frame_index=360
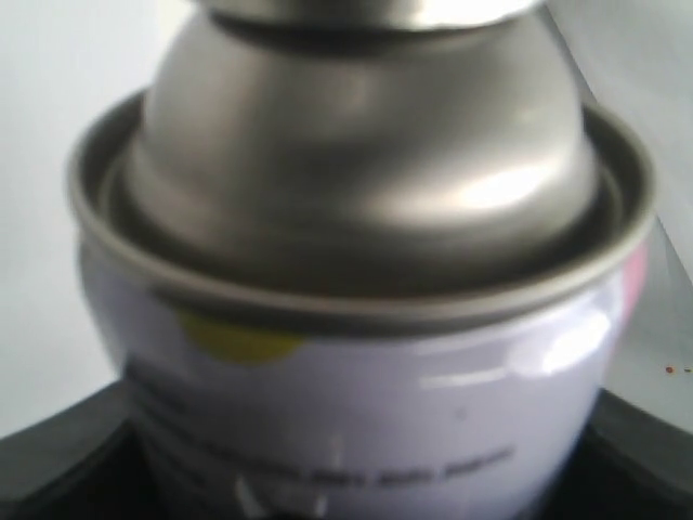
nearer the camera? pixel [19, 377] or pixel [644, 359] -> Pixel [19, 377]
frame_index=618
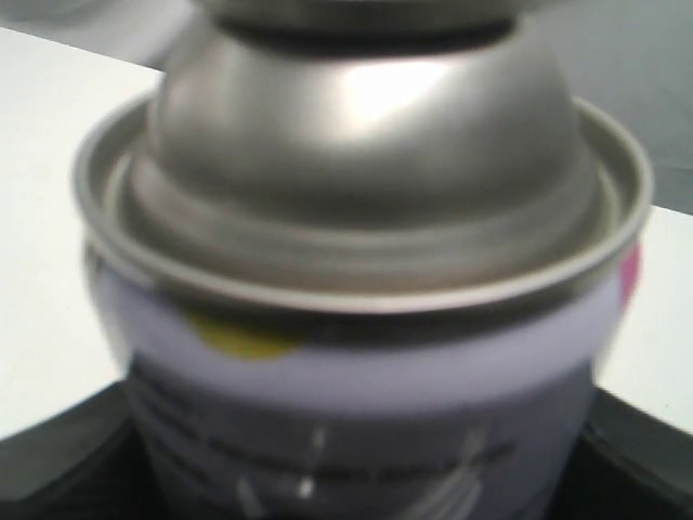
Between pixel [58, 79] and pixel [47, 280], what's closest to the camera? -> Pixel [47, 280]
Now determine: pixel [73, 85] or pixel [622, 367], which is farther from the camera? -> Pixel [73, 85]
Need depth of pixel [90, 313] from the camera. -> 25.0 centimetres
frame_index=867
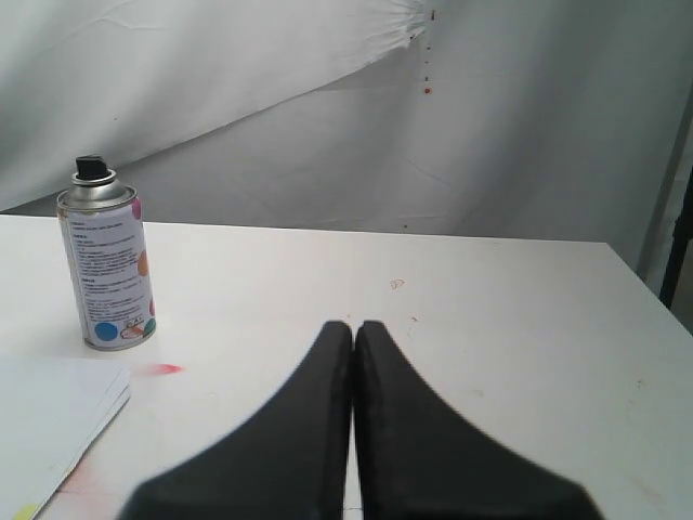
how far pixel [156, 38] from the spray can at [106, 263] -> 55.9 centimetres
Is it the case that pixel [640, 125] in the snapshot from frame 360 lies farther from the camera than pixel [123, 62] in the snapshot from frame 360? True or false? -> True
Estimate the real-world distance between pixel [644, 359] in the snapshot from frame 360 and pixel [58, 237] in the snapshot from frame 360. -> 74.0 centimetres
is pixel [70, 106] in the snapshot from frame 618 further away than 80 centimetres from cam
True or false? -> False
